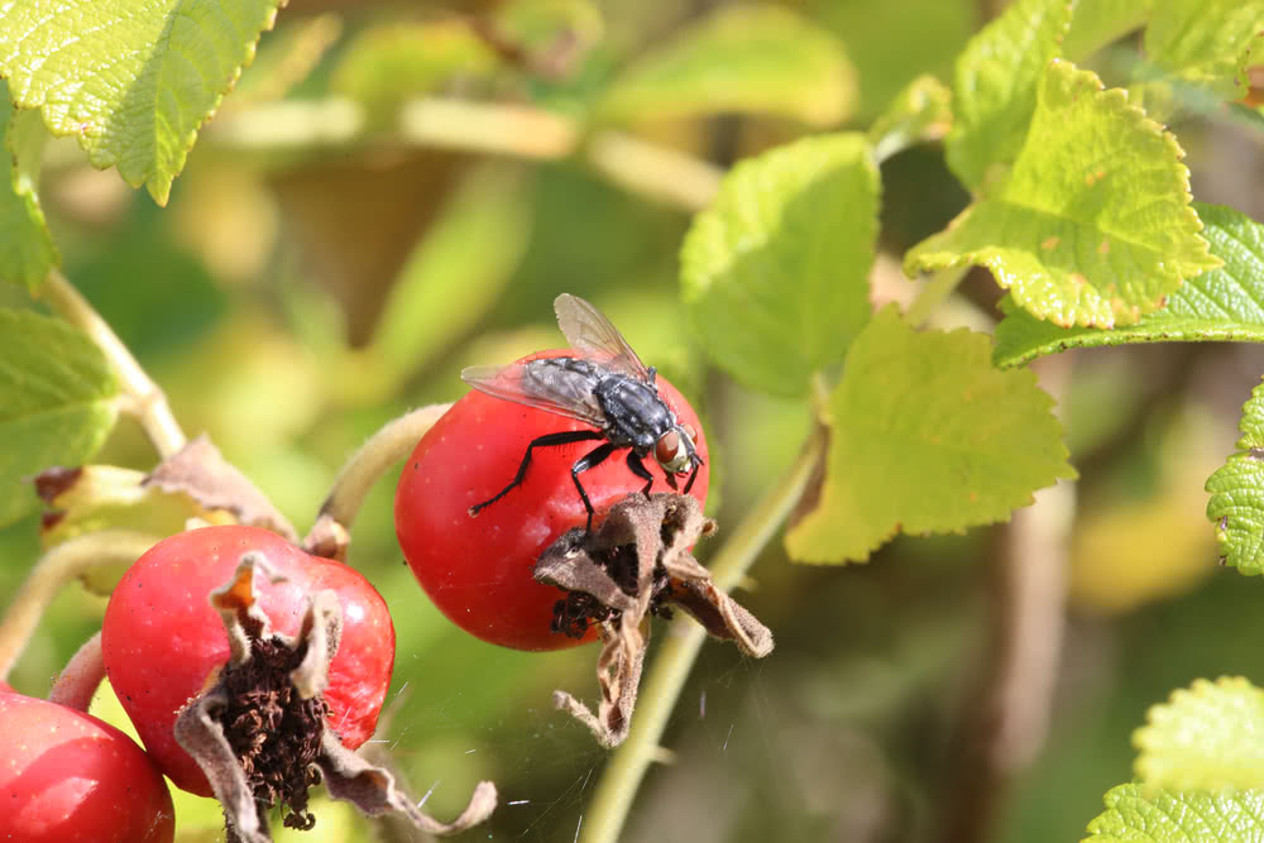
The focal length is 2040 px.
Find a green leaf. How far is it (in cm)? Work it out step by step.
Position in the image: (1083, 211)
Opposite edges: (909, 272), (1174, 140)
Apparent size = √((1174 − 909)² + (272 − 140)²) = 296 px
True size ≈ 1.9 cm
Depth = focal length × true size ÷ apparent size = 2040 × 1.9 ÷ 296 = 13.1 cm
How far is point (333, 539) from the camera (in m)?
0.137
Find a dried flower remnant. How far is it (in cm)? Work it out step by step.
Position in the image: (636, 593)
Opposite edges: (593, 732), (671, 494)
Apparent size = √((671 − 593)² + (732 − 494)²) = 250 px
True size ≈ 1.6 cm
Depth = focal length × true size ÷ apparent size = 2040 × 1.6 ÷ 250 = 13.1 cm
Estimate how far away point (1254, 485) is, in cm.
12.8
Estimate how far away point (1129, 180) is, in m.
0.132
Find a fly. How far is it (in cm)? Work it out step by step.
Position in the image: (593, 402)
Opposite edges: (472, 367), (697, 470)
Apparent size = √((697 − 472)² + (470 − 367)²) = 247 px
True size ≈ 1.6 cm
Depth = focal length × true size ÷ apparent size = 2040 × 1.6 ÷ 247 = 13.2 cm
